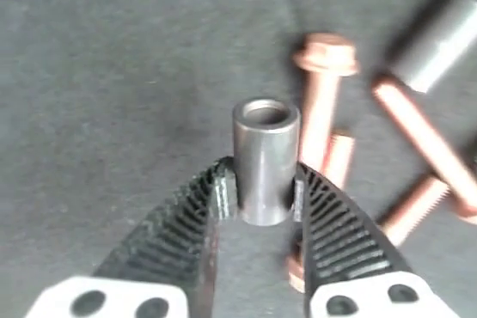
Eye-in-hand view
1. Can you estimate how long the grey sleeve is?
Approx. 4 centimetres
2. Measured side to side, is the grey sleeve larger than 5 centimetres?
No
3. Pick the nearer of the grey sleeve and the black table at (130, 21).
The grey sleeve
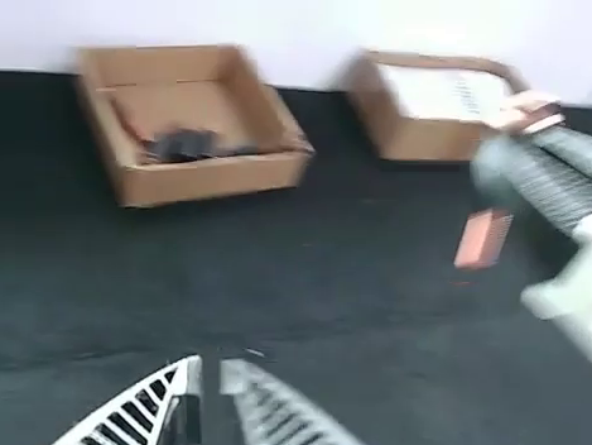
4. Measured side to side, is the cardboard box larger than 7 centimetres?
Yes
